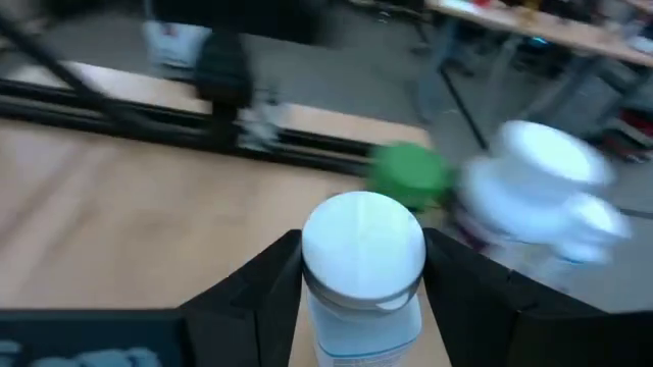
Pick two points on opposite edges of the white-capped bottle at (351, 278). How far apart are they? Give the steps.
Physical size ~ 3.3 cm
Endpoints: (305, 278), (420, 278)
Size in pixels = 420 - 305 = 115 px
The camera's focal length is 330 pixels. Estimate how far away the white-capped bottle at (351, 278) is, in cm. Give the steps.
Depth = focal length * physical size / size in pixels = 330 * 3.3 / 115 = 9.5 cm
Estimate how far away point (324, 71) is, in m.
2.605
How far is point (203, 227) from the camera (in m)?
0.414
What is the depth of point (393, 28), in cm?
372.6
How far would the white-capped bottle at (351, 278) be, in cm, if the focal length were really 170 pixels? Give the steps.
Depth = focal length * physical size / size in pixels = 170 * 3.3 / 115 = 4.9 cm
